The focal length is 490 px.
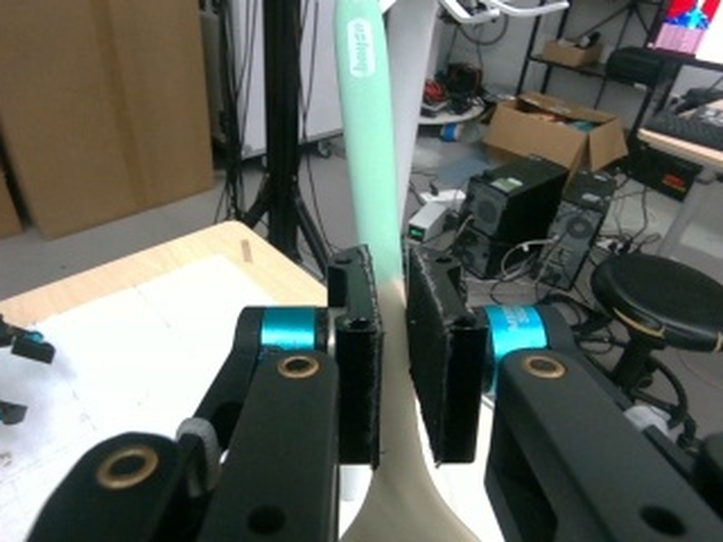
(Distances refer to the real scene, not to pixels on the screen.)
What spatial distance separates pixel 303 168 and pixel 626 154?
173.4 centimetres

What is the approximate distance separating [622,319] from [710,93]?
120.5 cm

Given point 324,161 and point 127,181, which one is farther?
point 324,161

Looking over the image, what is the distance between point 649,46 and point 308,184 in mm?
1479

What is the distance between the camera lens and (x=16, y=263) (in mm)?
1685

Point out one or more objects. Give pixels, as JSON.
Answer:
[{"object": "long utensil", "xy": [369, 125]}]

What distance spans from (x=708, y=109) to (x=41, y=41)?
2.057 meters

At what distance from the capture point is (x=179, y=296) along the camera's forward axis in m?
0.651

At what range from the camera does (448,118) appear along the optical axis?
2897mm

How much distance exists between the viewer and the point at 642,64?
2455mm

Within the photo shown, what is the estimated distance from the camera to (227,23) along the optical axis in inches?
66.23

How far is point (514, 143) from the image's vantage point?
261.6cm

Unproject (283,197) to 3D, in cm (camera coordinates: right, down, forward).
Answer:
(-26.0, -24.3, 161.6)

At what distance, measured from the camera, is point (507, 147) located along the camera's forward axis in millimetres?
2654

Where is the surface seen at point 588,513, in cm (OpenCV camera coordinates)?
(2.2, 2.4, 4.8)

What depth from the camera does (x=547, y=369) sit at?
0.230ft

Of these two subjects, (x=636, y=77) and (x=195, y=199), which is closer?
(x=195, y=199)

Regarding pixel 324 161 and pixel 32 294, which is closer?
pixel 32 294
